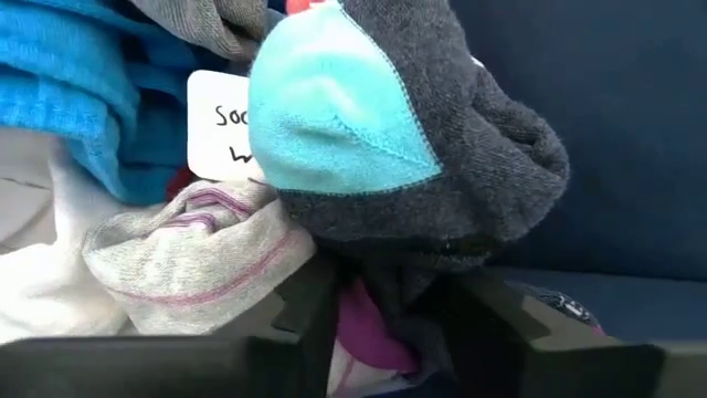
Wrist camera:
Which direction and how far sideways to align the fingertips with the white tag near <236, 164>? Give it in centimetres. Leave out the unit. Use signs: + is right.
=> -4.4
